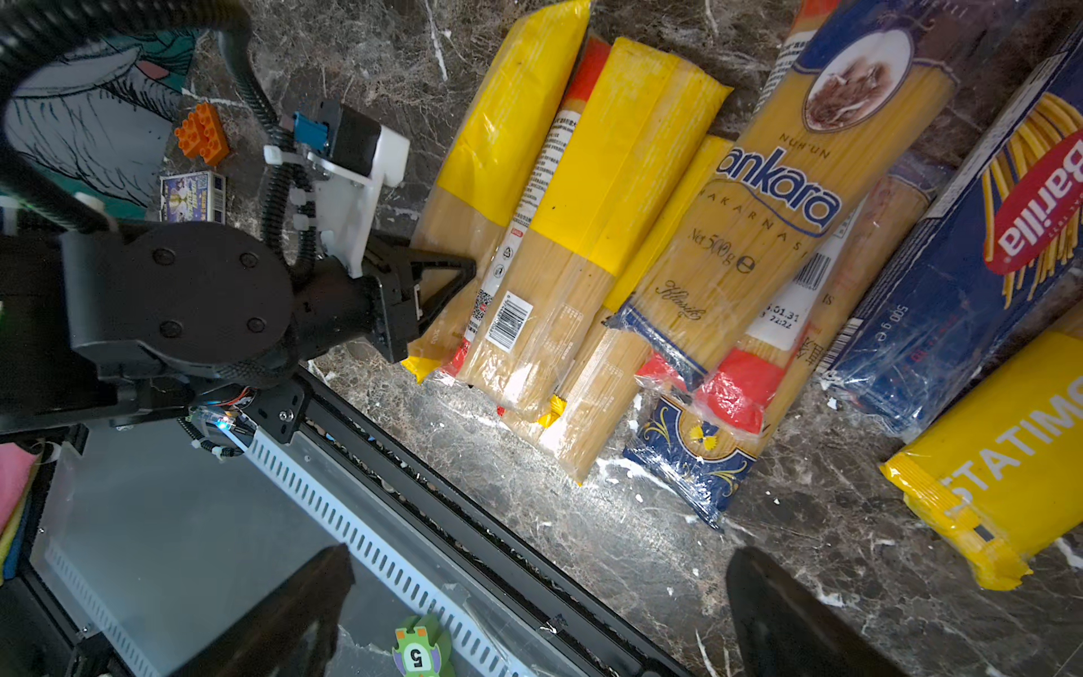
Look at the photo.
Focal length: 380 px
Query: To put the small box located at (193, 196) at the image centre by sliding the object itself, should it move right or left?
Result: Right
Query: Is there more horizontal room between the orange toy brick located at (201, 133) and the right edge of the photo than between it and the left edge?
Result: Yes
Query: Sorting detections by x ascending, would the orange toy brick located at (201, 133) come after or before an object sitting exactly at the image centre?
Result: Before
